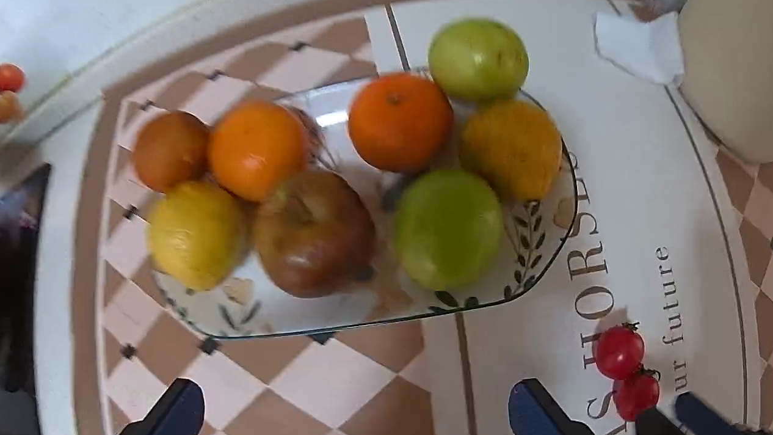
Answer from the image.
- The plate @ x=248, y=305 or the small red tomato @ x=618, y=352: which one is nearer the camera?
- The small red tomato
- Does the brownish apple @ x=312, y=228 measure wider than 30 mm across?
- Yes
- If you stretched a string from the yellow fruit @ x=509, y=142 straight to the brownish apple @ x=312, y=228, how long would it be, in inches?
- Around 4.1 in
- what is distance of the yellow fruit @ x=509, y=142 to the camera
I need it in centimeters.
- Around 16.3 cm
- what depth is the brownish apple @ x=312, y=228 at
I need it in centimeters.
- Around 17.4 cm
